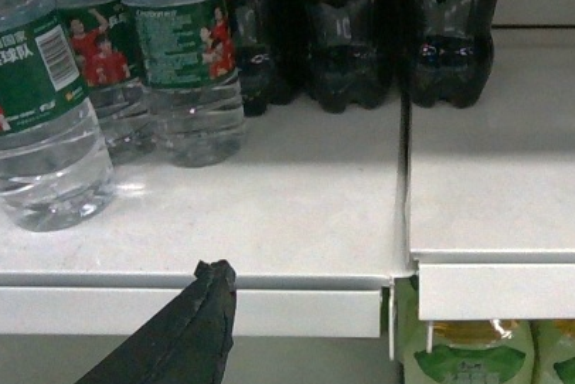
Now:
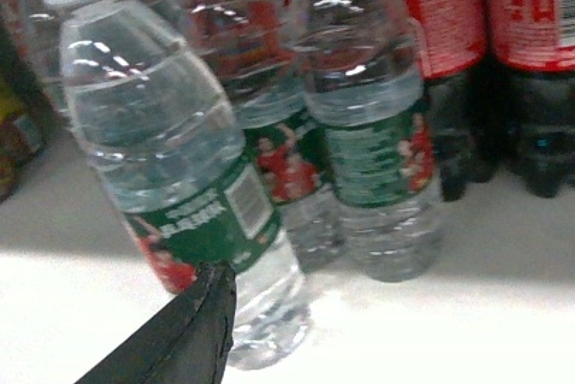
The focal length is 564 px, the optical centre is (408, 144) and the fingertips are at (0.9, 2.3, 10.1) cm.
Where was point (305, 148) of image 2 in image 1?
[116, 37]
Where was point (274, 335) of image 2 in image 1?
[76, 199]
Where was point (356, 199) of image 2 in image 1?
[161, 79]
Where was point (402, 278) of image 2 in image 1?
[204, 164]
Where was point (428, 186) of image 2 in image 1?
[228, 77]
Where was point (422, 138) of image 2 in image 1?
[222, 31]
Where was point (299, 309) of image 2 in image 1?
[105, 183]
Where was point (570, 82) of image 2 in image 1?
[348, 4]
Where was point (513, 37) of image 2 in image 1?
out of view
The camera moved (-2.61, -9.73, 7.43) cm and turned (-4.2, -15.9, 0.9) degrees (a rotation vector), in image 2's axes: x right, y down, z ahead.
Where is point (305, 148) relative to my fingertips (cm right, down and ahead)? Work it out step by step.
Same point in image 1: (116, 37)
Lens distortion: small
Without the rotation = (116, 37) rotated by (4.2, 15.9, -0.9) degrees = (289, 9)
Disparity in y = 9 − 148 = -139 px
Pixels from centre = 9 − 144 = -135 px
Depth = (focal length × move down − pixels from centre × move ahead) / disparity = (564 × (-9.73) − (-135) × 7.43) / (-139) = (-5487.72 − (-1003.05)) / (-139) = -4484.67 / (-139) = 32.3 cm
Right of the camera = (x − centre x) × depth / focal length = (305 − 408) × 32.3 / 564 = -5.9 cm
Down from the camera = (y − centre y) × depth / focal length = (148 − 144) × 32.3 / 564 = 0.2 cm
Offset = (right, down, depth) − fingertips = (-5.9, 0.2, 32.3) − (0.9, 2.3, 10.1) = (-6.8, -2.1, 22.2) cm
Between the fingers? no
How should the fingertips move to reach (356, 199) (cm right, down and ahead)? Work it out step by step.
Same point in image 1: (161, 79)
Lens distortion: small
Without the rotation = (161, 79) rotated by (4.2, 15.9, -0.9) degrees = (329, 46)
Disparity in y = 46 − 199 = -153 px
Pixels from centre = 46 − 144 = -98 px
Depth = (focal length × move down − pixels from centre × move ahead) / disparity = (564 × (-9.73) − (-98) × 7.43) / (-153) = (-5487.72 − (-728.14)) / (-153) = -4759.58 / (-153) = 31.1 cm
Right of the camera = (x − centre x) × depth / focal length = (356 − 408) × 31.1 / 564 = -2.9 cm
Down from the camera = (y − centre y) × depth / focal length = (199 − 144) × 31.1 / 564 = 3.0 cm
Offset = (right, down, depth) − fingertips = (-2.9, 3.0, 31.1) − (0.9, 2.3, 10.1) = (-3.8, 0.7, 21.0) cm
Between the fingers? no
